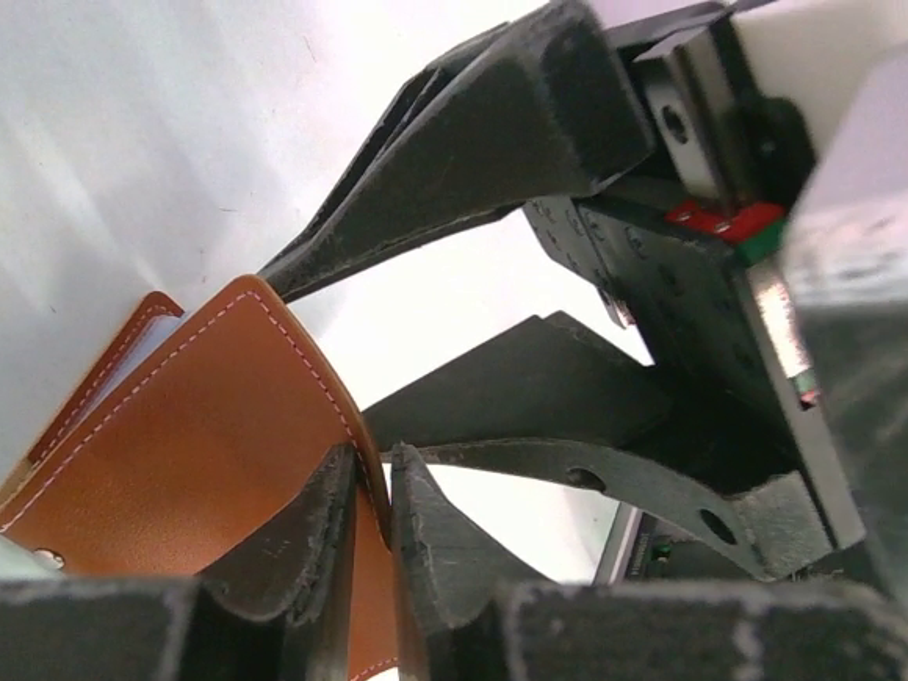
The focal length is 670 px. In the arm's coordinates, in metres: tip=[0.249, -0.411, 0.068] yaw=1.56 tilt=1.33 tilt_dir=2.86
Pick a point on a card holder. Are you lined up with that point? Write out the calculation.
Card holder: pixel (193, 431)
Going straight down, the gripper lands at: (372, 457)
Error right in the image ≈ -0.028 m
Error up in the image ≈ 0.006 m
Image right, in the arm's axes = (cos(yaw), sin(yaw)) = (cos(1.56), sin(1.56)) = (0.011, 1.000)
Image up, in the arm's axes = (-sin(yaw), cos(yaw)) = (-1.000, 0.011)
Move = error right × image right + error up × image up = -0.028 × (0.011, 1.000) + 0.006 × (-1.000, 0.011) = (-0.006, -0.028) m
Goal = tip + move = (0.249, -0.411) + (-0.006, -0.028) = (0.243, -0.439) m
Length of the move = √((-0.006)² + (-0.028)²) = 0.029 m
Lined up (within 0.02 m)? 0.029 ≥ 0.02, so no
